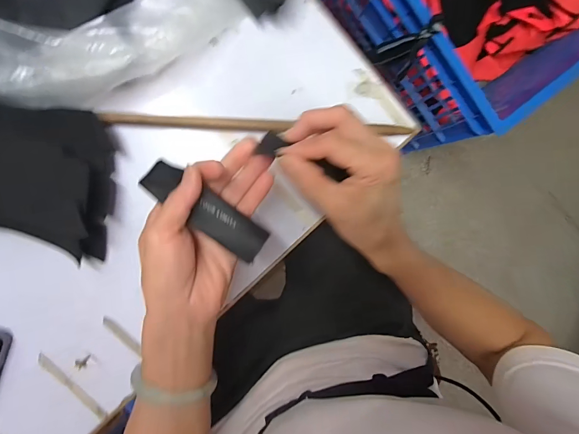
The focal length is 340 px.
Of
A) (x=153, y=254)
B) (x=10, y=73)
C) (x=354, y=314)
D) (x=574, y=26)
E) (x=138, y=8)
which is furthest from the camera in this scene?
(x=574, y=26)

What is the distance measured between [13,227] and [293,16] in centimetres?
34.4

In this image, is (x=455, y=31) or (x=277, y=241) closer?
(x=277, y=241)

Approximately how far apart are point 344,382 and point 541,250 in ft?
4.147

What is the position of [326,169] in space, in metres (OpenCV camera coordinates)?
(0.027, -0.035, 0.252)

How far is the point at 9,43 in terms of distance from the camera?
10.27 inches

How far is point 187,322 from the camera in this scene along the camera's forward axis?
24.9 centimetres

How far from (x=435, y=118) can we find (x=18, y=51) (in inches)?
32.93

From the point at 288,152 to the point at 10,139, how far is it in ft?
0.807

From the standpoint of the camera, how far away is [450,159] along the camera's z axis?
3.756 feet

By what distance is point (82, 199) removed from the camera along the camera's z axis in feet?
0.951

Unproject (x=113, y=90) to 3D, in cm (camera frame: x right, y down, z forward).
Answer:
(-16.5, -11.9, 31.8)

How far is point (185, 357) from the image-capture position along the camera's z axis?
0.838 ft

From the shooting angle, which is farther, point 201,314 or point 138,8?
point 138,8

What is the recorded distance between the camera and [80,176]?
0.288 meters

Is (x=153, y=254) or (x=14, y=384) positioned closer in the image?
(x=153, y=254)

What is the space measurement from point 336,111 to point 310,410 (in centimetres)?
27.7

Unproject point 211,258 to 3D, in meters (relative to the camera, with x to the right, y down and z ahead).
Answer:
(-0.061, 0.033, 0.264)

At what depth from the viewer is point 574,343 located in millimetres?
1226

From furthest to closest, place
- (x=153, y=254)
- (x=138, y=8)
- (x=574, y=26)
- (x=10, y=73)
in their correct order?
1. (x=574, y=26)
2. (x=138, y=8)
3. (x=10, y=73)
4. (x=153, y=254)

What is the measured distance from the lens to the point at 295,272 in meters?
0.417

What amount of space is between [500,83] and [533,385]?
3.399 feet

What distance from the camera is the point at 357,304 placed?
40.1 cm
